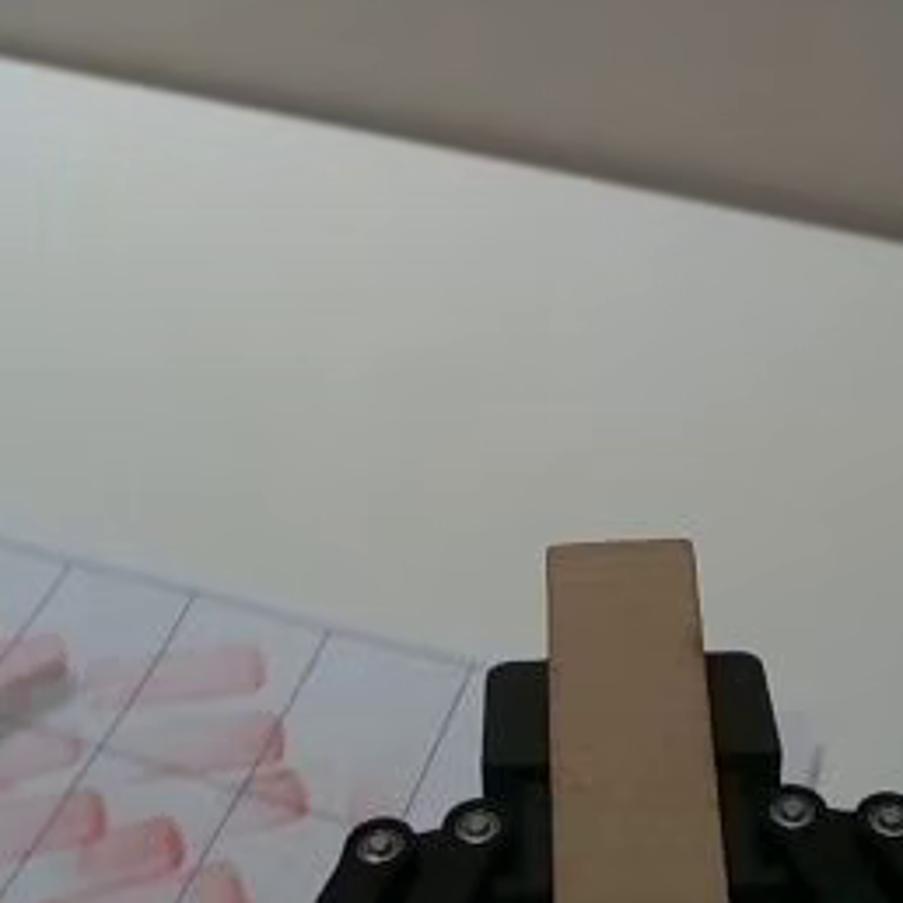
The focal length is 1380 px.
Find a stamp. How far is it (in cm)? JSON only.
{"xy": [631, 736], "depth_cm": 14.6}
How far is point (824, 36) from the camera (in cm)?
37.8
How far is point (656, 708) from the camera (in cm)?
14.8
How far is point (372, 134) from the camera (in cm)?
46.3
